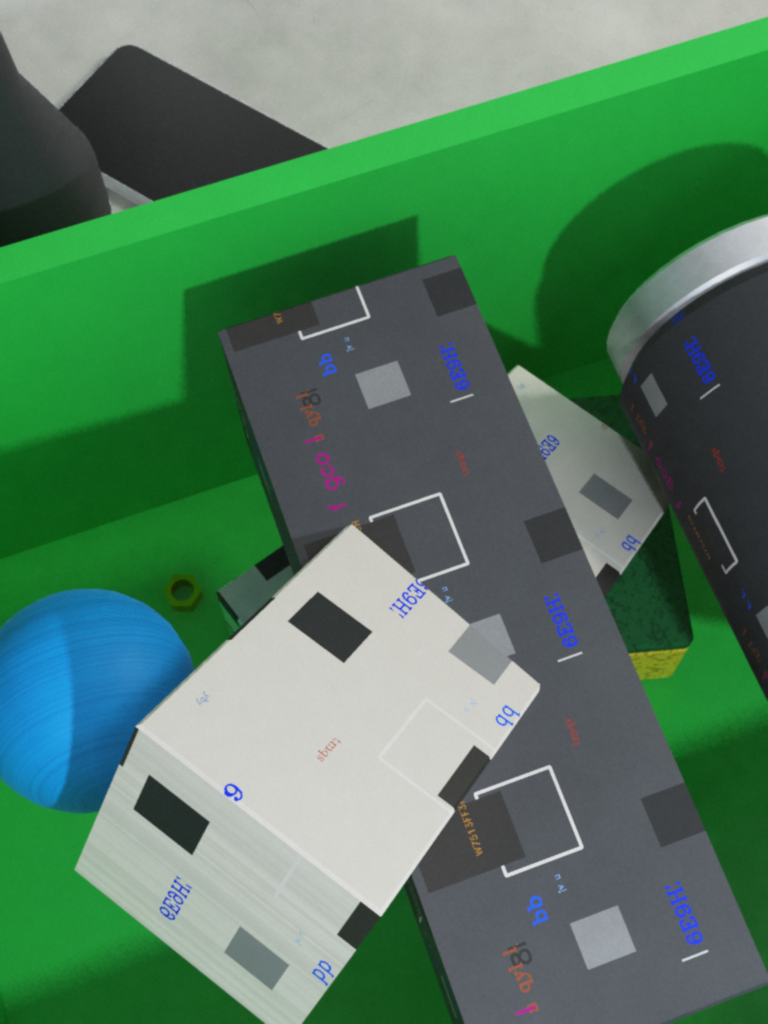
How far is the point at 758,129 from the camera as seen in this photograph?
45.8 cm

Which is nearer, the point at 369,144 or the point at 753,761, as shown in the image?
the point at 369,144

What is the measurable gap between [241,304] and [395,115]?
0.732 feet

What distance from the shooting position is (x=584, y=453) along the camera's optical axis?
0.431m

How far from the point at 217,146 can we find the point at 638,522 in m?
0.295

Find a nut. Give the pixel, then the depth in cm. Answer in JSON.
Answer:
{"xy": [178, 583], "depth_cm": 52.7}

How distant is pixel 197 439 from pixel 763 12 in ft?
1.155

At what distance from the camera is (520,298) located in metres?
0.501

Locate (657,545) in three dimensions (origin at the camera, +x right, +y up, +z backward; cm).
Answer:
(9.7, -1.2, -49.2)

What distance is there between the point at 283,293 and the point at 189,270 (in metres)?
0.039

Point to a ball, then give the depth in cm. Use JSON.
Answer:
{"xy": [80, 692], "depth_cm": 34.4}

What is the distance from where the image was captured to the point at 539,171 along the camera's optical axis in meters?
0.435

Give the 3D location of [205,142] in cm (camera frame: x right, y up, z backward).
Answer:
(-7.9, 16.4, -61.1)

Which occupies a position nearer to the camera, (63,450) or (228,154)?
(63,450)

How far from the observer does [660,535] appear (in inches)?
19.42

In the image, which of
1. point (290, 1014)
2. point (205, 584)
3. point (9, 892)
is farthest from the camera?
point (205, 584)

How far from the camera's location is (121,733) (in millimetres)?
346

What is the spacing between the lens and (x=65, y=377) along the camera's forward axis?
0.442m

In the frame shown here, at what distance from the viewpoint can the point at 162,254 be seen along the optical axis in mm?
404
